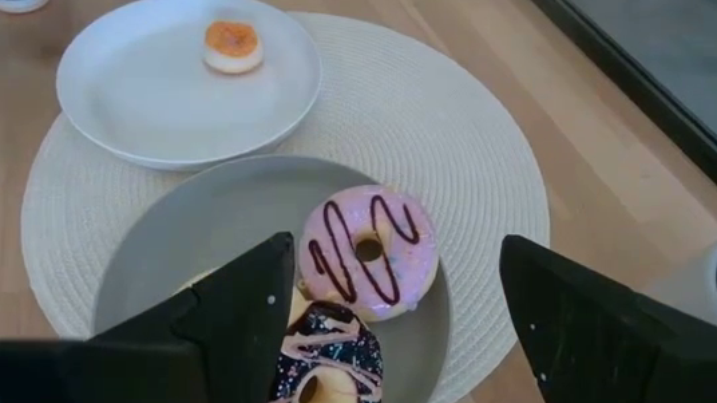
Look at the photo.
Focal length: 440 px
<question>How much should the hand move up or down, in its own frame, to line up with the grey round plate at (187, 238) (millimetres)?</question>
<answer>down: 65 mm</answer>
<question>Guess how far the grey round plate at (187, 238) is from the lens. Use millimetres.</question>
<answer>264 mm</answer>
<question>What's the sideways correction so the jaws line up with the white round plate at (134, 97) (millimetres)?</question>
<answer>left: 186 mm</answer>
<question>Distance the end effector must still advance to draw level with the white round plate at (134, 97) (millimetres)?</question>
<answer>242 mm</answer>
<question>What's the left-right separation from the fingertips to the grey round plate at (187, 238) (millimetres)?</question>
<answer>left: 116 mm</answer>
